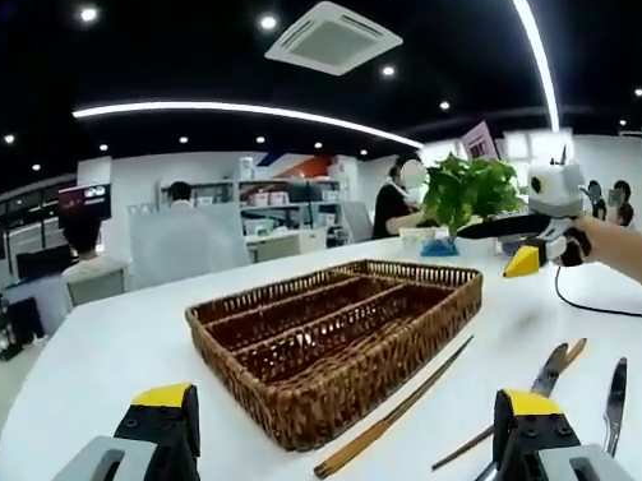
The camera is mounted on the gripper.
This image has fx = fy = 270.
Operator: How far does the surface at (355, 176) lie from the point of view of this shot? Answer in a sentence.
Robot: From the viewpoint of this photo, the surface at (355, 176) is 5.54 m away.
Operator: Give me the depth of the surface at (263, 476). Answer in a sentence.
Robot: The surface at (263, 476) is at a depth of 0.11 m.
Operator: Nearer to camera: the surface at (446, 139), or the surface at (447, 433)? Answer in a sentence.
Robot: For the surface at (446, 139) versus the surface at (447, 433), closer to the camera is the surface at (447, 433).
